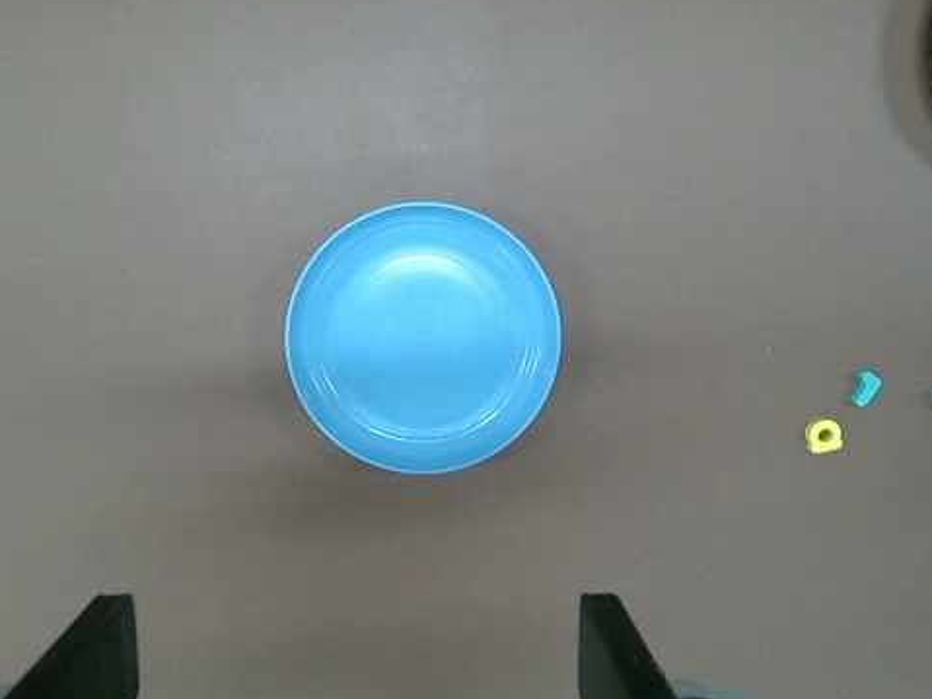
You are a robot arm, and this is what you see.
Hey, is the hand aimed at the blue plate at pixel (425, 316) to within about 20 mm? No.
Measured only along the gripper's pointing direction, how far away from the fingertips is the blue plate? 400 mm.
